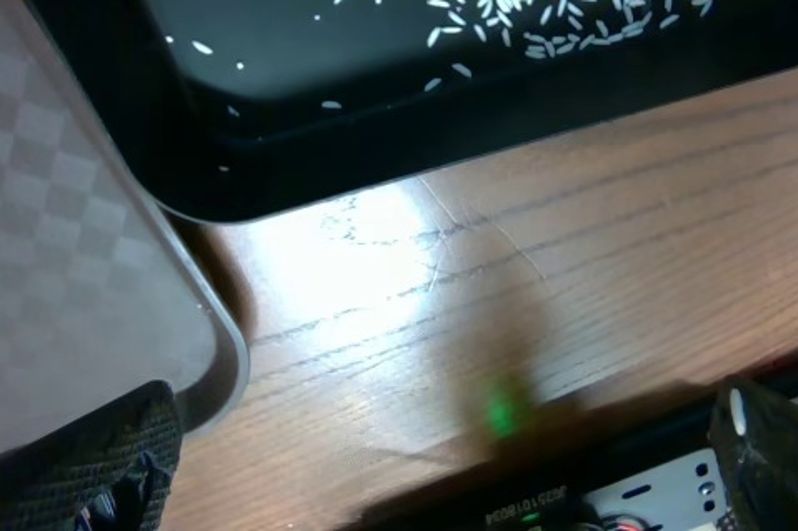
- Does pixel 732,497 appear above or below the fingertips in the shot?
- Below.
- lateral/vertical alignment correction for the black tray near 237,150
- Left by 6.8 cm and up by 1.9 cm.
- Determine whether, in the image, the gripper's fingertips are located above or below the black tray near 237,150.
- Below.
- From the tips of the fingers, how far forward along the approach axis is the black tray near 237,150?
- 10.5 cm.
